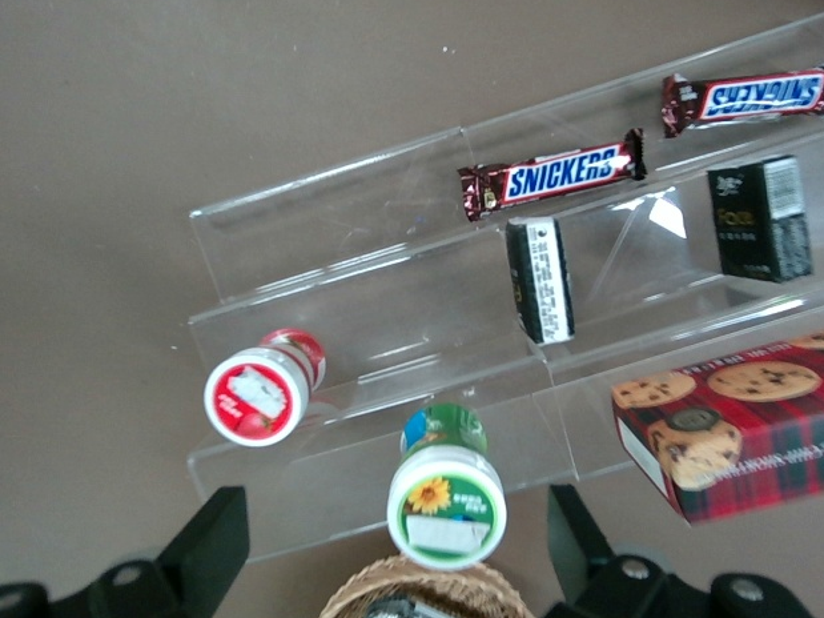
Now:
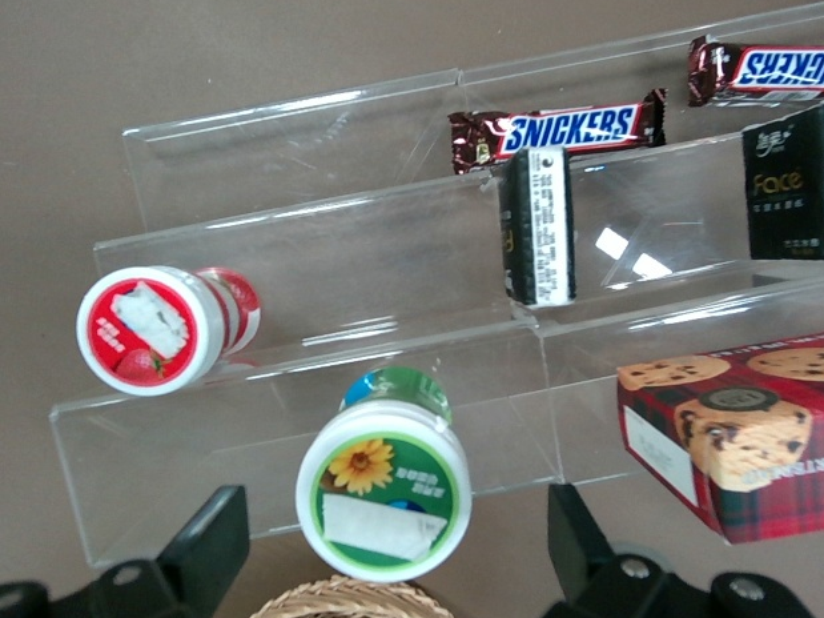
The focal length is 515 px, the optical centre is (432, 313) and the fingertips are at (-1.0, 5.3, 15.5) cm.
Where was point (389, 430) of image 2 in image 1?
[445, 471]
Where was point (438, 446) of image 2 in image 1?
[480, 478]
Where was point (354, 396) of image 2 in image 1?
[413, 432]
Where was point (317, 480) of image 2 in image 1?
[401, 507]
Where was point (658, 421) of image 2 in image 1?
[639, 435]
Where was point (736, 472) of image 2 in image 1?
[689, 476]
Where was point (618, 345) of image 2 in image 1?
[613, 364]
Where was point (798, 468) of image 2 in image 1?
[733, 469]
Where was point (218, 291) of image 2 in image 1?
[296, 355]
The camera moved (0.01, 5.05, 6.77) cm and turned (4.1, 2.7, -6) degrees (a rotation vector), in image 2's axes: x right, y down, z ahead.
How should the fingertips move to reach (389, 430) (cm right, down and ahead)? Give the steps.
Same point in image 1: (445, 471)
Lens distortion: small
Without the rotation = (445, 471) rotated by (-4.1, -2.7, 6) degrees = (402, 512)
Shift in y = 512 - 430 = 82 px
Pixels from centre = 512 - 313 = 199 px
Depth = (focal length * move down - pixels from centre * move ahead) / shift = (515 * 5.05 - 199 * 6.77) / 82 = (2600.75 - 1347.23) / 82 = 1253.52 / 82 = 15.3 cm
Right of the camera = (x - centre x) * depth / focal length = (389 - 432) * 15.3 / 515 = -1.3 cm
Down from the camera = (y - centre y) * depth / focal length = (430 - 313) * 15.3 / 515 = 3.5 cm
From the fingertips = (right, down, depth) - fingertips = (-1.3, 3.5, 15.3) - (-1.0, 5.3, 15.5) = (-0.3, -1.8, -0.2) cm
Between the fingers? no
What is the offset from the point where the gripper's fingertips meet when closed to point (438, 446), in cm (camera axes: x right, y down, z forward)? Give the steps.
Same point in image 1: (480, 478)
Lens distortion: small
Without the rotation = (480, 478) rotated by (-4.1, -2.7, 6) degrees = (437, 522)
Shift in y = 522 - 446 = 76 px
Pixels from centre = 522 - 313 = 209 px
Depth = (focal length * move down - pixels from centre * move ahead) / shift = (515 * 5.05 - 209 * 6.77) / 76 = (2600.75 - 1414.93) / 76 = 1185.82 / 76 = 15.6 cm
Right of the camera = (x - centre x) * depth / focal length = (438 - 432) * 15.6 / 515 = 0.2 cm
Down from the camera = (y - centre y) * depth / focal length = (446 - 313) * 15.6 / 515 = 4.0 cm
From the fingertips = (right, down, depth) - fingertips = (0.2, 4.0, 15.6) - (-1.0, 5.3, 15.5) = (1.2, -1.3, 0.1) cm
Between the fingers? maybe
